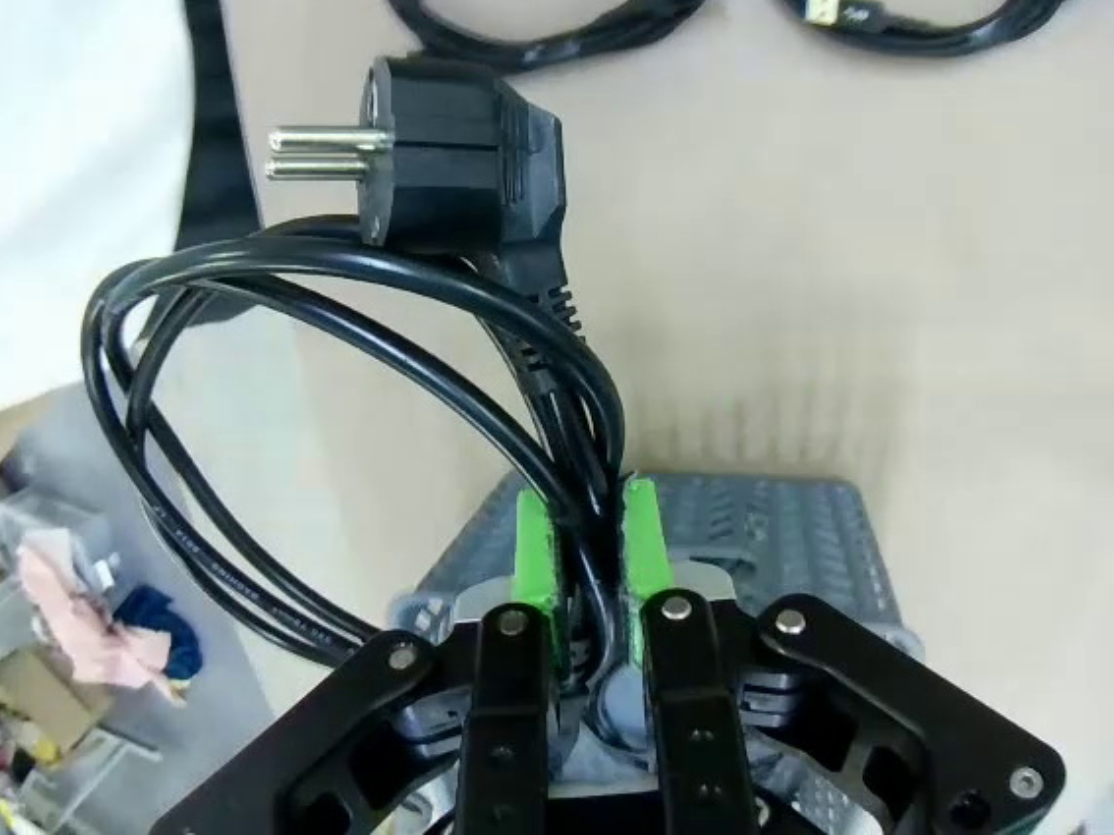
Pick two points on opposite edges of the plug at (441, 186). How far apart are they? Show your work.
Physical size ≈ 3.4 cm
Opposite edges: (414, 251), (489, 72)
Apparent size = sqrt((489 - 414)^2 + (251 - 72)^2) = 194 px
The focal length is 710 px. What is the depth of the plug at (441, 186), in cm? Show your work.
Distance = focal length * physical size / apparent size = 710 * 3.4 / 194 = 12.4 cm
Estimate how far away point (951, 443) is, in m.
0.304
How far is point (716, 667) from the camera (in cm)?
9.0
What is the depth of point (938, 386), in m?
0.297
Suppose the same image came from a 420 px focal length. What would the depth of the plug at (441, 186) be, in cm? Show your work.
Distance = focal length * physical size / apparent size = 420 * 3.4 / 194 = 7.4 cm
